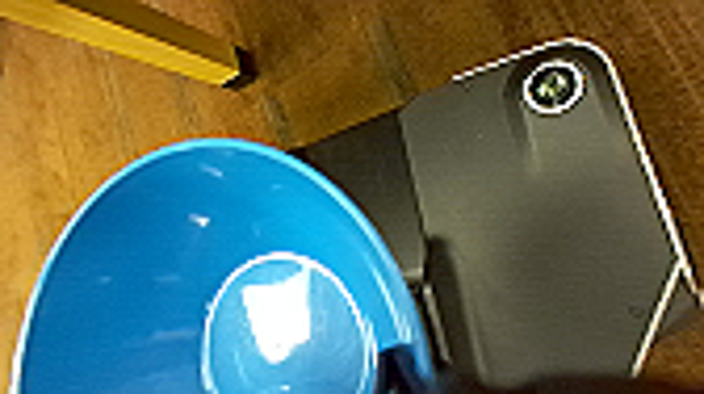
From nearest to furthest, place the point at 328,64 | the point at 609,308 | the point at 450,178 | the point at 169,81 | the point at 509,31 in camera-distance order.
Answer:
the point at 609,308, the point at 450,178, the point at 509,31, the point at 328,64, the point at 169,81

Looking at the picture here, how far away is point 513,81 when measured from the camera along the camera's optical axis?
16.31 inches

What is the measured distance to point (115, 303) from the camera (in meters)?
0.173

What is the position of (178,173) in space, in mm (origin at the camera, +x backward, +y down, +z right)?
(-162, -10, -74)

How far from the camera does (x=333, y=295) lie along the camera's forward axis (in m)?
0.178

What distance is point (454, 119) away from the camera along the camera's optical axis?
44.5cm

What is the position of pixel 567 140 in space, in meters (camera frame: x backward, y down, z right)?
(-0.385, -0.058, 0.221)

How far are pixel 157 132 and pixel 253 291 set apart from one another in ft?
3.686

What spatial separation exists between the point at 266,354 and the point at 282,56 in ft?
2.756

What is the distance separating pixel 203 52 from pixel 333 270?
771 millimetres

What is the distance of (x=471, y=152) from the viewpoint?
0.433 meters

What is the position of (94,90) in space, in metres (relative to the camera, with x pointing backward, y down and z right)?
(-1.313, -0.372, -0.892)

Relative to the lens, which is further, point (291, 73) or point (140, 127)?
point (140, 127)

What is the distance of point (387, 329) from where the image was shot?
143 mm

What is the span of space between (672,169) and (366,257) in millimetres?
626

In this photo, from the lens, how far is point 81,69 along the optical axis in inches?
53.15

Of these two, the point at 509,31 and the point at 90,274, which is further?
the point at 509,31

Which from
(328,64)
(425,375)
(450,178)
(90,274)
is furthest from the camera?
(328,64)

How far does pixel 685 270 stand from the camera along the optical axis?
0.330m

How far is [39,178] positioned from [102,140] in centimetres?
48.1

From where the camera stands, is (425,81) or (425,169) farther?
(425,81)

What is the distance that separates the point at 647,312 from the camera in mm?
338

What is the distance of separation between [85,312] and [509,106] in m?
0.410
